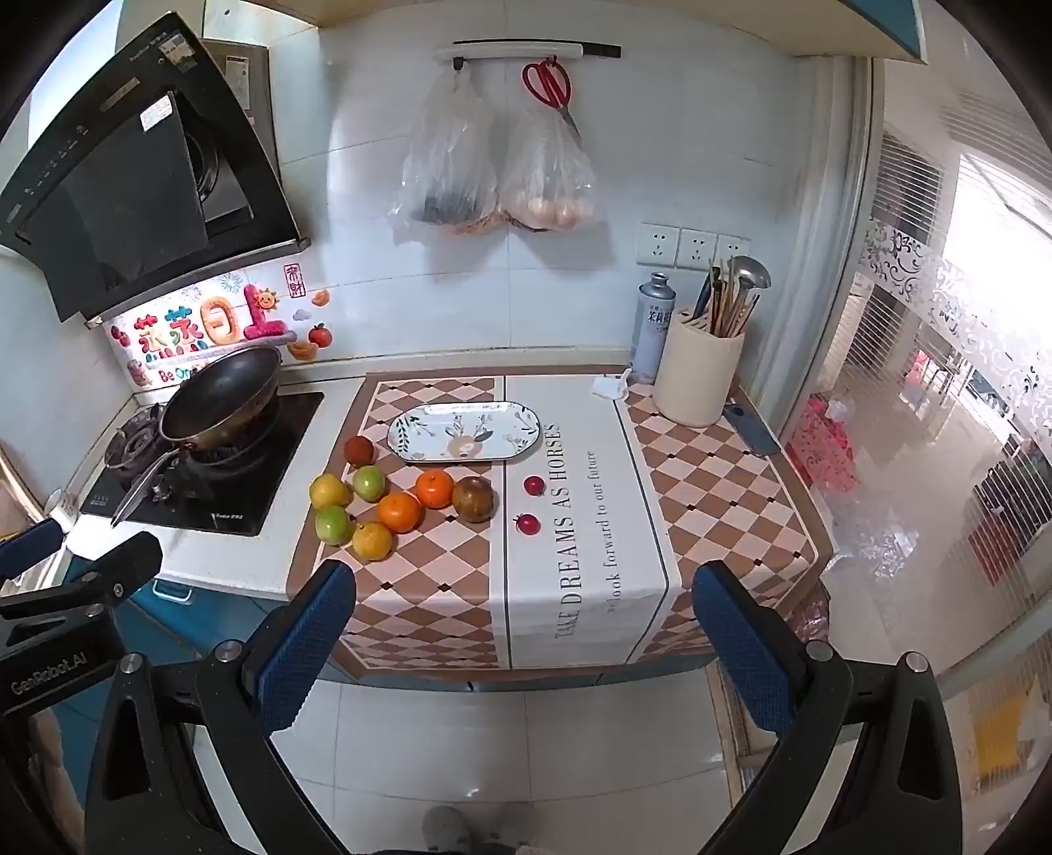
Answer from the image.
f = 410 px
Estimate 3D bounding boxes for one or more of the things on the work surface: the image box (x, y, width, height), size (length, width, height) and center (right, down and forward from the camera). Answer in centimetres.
- yellow fruit: [351, 522, 42, 39]; [5.7, 3.7, 5.1]; [-21.9, 16.9, 54.4] cm
- green fruit: [315, 506, 39, 40]; [5.3, 4.8, 4.5]; [-29.3, 15.5, 56.5] cm
- orange fruit: [377, 491, 44, 42]; [6.2, 4.4, 4.7]; [-18.9, 13.5, 58.7] cm
- brown round fruit: [452, 476, 42, 47]; [5.5, 4.6, 5.5]; [-7.9, 11.5, 60.3] cm
- yellow fruit: [309, 473, 43, 36]; [6.7, 4.3, 5.4]; [-32.3, 11.2, 60.9] cm
- orange fruit: [414, 469, 40, 40]; [5.8, 4.5, 4.6]; [-14.2, 10.2, 62.6] cm

